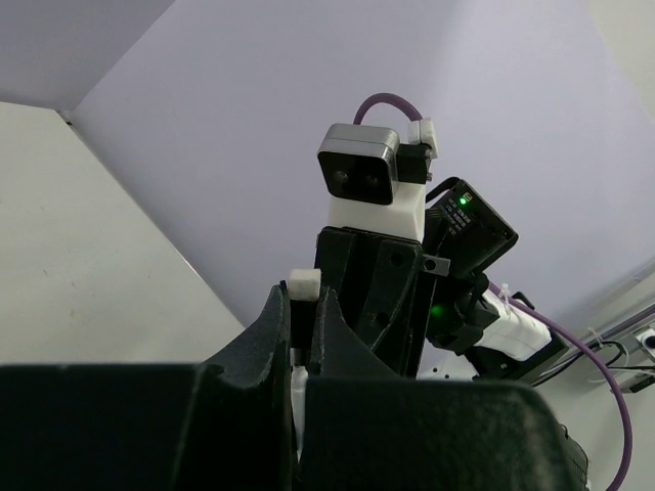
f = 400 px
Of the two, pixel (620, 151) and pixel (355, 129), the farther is pixel (620, 151).
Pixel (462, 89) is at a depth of 74.0 cm.
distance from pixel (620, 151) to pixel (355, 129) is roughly 75.0 cm
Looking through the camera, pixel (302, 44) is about 74.9 cm away.
